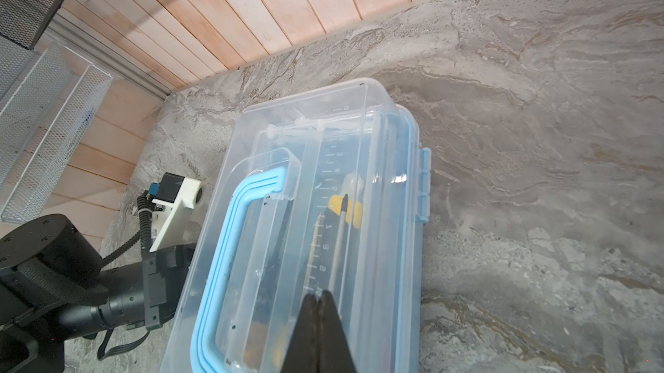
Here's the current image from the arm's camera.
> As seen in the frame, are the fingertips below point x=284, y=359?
No.
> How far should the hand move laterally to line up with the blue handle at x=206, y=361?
Should be 4.8 centimetres to the left.
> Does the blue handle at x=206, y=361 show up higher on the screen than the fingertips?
No.
